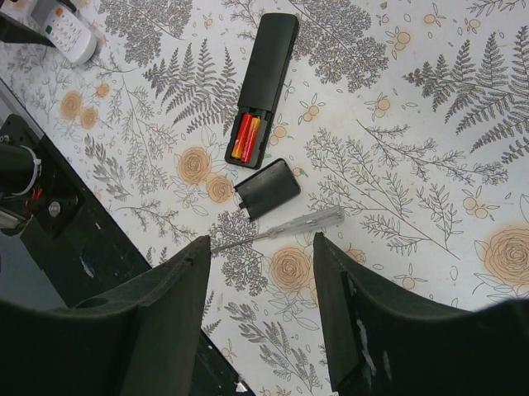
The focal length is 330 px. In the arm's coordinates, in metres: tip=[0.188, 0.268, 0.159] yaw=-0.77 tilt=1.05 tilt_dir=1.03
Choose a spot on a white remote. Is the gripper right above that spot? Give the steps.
White remote: at (72, 37)
Spot straight below the gripper: (326, 245)
Offset right in the image ≈ -0.301 m
Offset up in the image ≈ 0.256 m
Image right, in the arm's axes = (cos(yaw), sin(yaw)) = (cos(-0.77), sin(-0.77)) = (0.718, -0.696)
Image up, in the arm's axes = (-sin(yaw), cos(yaw)) = (0.696, 0.718)
Move = offset right × image right + offset up × image up = -0.301 × (0.718, -0.696) + 0.256 × (0.696, 0.718) = (-0.038, 0.393) m
New position = tip + move = (0.188, 0.268) + (-0.038, 0.393) = (0.150, 0.661) m
Length of the move = √((-0.038)² + 0.393²) = 0.395 m
Lined up (within 0.02 m)? 0.395 ≥ 0.02, so no
